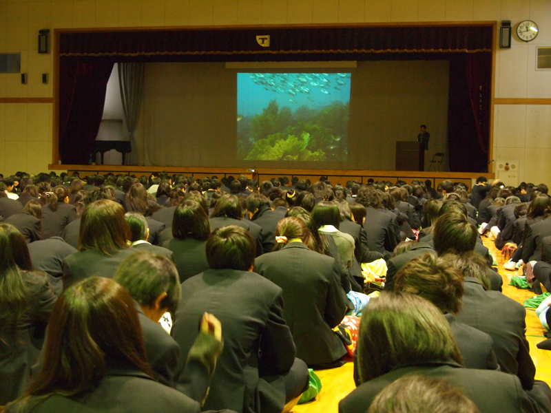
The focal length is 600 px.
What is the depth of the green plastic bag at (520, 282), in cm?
652.7
